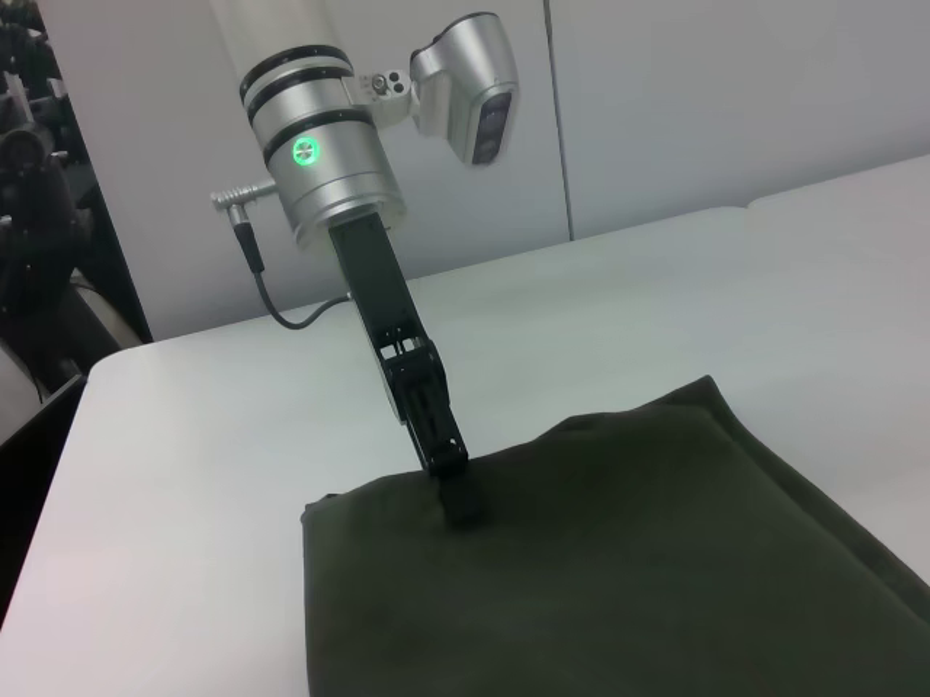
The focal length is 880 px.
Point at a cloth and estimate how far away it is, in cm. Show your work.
Location: (650, 558)
Edge pixels: (304, 537), (872, 537)
Size in the image = 872 − 304 = 568 px
Real size ≈ 26.8 cm
Depth = focal length × real size / size in the image = 880 × 26.8 / 568 = 41.5 cm
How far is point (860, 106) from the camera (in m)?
0.868
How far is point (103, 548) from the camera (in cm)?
48.4
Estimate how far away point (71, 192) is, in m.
1.351
